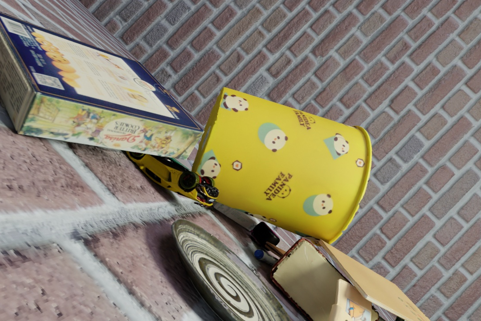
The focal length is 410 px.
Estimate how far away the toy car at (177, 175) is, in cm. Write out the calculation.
Endpoints: (125, 152), (217, 198)
Physical size ≈ 14.2 cm
Size in the image = √((217 - 125)² + (198 - 152)²) = 103 px
Distance from the camera = focal length · physical size / size in the image = 410 · 14.2 / 103 = 56.5 cm
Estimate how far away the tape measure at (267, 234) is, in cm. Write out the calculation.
Endpoints: (256, 224), (276, 245)
Physical size ≈ 5.7 cm
Size in the image = √((276 - 256)² + (245 - 224)²) = 29 px
Distance from the camera = focal length · physical size / size in the image = 410 · 5.7 / 29 = 80.6 cm
